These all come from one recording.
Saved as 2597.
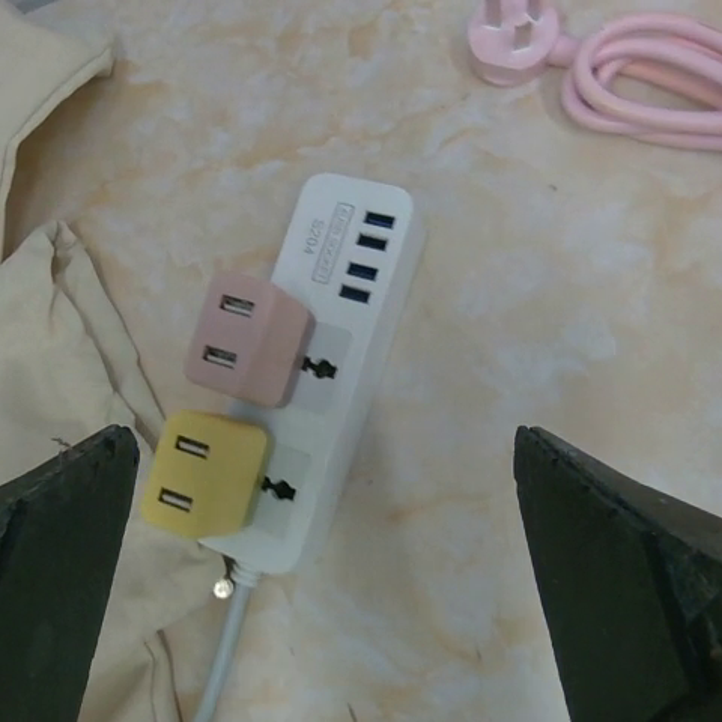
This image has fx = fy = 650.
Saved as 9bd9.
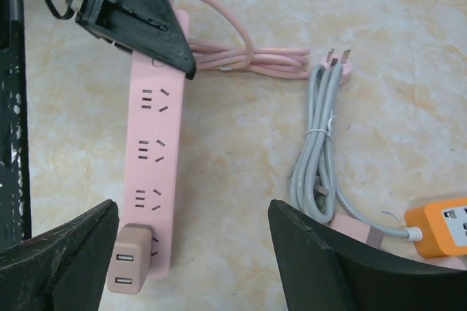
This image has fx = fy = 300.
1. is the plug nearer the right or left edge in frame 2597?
left
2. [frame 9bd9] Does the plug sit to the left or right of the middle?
right
